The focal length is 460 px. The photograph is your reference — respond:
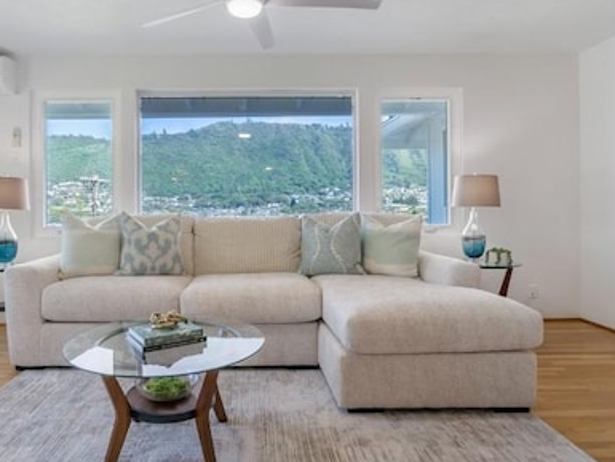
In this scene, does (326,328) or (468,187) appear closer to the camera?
(326,328)

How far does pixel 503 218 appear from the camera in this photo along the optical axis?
439 centimetres

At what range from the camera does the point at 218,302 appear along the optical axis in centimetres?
285

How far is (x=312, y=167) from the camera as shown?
4320 mm

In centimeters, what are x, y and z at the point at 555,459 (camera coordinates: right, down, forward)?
(99, 92, 207)

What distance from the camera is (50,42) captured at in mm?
3487

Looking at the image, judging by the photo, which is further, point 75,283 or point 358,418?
point 75,283

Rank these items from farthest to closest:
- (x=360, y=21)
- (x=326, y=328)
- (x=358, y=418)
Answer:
(x=360, y=21)
(x=326, y=328)
(x=358, y=418)

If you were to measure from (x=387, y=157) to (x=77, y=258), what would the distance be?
9.24ft

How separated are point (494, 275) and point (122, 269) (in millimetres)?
3202

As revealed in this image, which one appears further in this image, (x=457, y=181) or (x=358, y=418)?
(x=457, y=181)

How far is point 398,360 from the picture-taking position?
7.90 feet

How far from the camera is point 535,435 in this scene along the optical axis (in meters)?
2.27

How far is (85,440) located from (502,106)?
4163mm

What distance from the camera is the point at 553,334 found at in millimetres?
4013

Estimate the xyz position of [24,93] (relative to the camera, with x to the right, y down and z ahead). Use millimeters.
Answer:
(-2536, -1233, 3770)

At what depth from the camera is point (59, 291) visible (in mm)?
2790

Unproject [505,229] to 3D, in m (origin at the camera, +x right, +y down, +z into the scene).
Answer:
(1.74, -0.03, 4.40)

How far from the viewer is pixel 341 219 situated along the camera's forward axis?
3840mm

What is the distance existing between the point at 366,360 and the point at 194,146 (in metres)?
2.65

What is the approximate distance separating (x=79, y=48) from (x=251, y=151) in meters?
1.75

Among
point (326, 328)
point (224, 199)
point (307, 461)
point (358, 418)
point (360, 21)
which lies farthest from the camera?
point (224, 199)

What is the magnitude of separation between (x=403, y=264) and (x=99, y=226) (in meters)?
2.30
